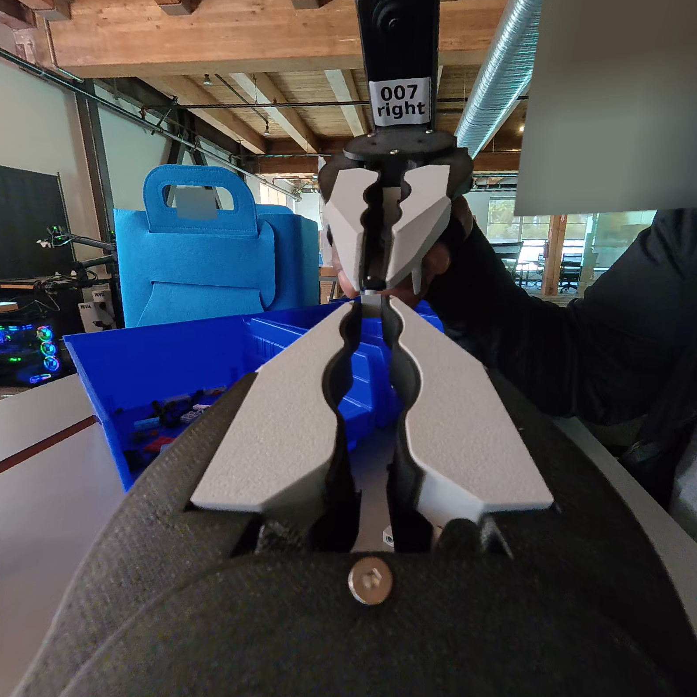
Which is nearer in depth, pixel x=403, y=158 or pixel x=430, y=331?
pixel x=430, y=331
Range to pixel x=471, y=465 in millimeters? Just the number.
70
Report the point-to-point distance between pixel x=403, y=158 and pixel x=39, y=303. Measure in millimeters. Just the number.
3578
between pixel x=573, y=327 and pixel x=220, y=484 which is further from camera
pixel x=573, y=327
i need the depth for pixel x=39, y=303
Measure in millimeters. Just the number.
2864
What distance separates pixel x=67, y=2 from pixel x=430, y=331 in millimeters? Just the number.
5434
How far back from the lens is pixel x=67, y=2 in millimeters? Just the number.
3478
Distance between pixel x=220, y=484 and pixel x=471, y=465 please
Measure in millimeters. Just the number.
49
